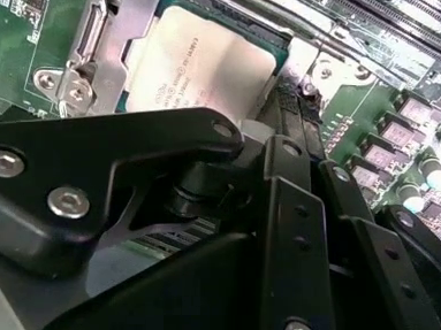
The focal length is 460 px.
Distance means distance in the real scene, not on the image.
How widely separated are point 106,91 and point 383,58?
9.3cm

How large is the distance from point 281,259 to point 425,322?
0.027 metres

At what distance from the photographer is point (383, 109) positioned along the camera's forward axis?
0.155 meters

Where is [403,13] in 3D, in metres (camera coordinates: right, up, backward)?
(0.056, 0.047, -0.134)

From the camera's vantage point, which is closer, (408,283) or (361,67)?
(408,283)

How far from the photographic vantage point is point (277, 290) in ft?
0.227

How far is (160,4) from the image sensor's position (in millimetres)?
137

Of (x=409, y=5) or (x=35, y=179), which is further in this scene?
(x=409, y=5)

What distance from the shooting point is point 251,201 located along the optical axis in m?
0.102

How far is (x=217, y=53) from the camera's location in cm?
14.2

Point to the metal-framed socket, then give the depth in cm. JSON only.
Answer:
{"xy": [107, 24], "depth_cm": 14.3}

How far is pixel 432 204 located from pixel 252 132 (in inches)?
3.58

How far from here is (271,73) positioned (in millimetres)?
144

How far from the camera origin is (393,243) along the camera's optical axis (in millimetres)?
94

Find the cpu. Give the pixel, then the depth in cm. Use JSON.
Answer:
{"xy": [199, 63], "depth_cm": 14.5}

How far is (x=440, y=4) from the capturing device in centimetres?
13.1

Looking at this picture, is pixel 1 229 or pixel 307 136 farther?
pixel 307 136

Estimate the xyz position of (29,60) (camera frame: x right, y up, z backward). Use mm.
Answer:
(-65, 36, -160)

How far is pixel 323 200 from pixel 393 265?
2.8 cm
